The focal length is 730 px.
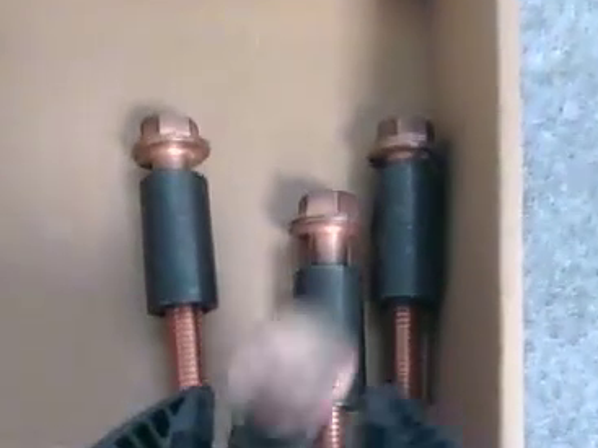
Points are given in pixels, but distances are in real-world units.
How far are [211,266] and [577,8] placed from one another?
0.464 feet

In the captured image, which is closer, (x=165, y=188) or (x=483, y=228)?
(x=483, y=228)

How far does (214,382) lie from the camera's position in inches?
7.42

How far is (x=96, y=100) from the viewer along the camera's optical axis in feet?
0.694

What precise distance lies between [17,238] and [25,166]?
0.069 ft

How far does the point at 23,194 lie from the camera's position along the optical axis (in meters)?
0.201

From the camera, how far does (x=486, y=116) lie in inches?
6.74

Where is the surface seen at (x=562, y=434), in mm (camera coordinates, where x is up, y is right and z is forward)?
(-55, 69, 193)

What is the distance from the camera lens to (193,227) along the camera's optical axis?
0.184 metres

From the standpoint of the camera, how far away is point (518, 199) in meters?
0.158

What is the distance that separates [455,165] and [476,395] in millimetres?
60

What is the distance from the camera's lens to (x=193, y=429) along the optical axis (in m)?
0.112

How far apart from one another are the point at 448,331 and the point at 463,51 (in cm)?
7.2

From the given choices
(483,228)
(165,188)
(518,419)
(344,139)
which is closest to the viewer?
(518,419)

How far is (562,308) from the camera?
0.204 metres

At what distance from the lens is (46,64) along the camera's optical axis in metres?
0.214

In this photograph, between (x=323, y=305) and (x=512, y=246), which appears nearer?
(x=512, y=246)

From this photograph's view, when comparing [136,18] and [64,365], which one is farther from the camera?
[136,18]

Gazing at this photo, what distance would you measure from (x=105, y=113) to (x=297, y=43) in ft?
0.198

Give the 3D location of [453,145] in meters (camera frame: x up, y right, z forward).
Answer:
(0.020, 0.040, 0.192)

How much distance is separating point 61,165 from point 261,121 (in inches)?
2.28

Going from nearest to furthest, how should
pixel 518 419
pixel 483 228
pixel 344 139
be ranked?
pixel 518 419 → pixel 483 228 → pixel 344 139

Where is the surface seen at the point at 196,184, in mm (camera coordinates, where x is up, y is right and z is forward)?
(10, -26, 188)
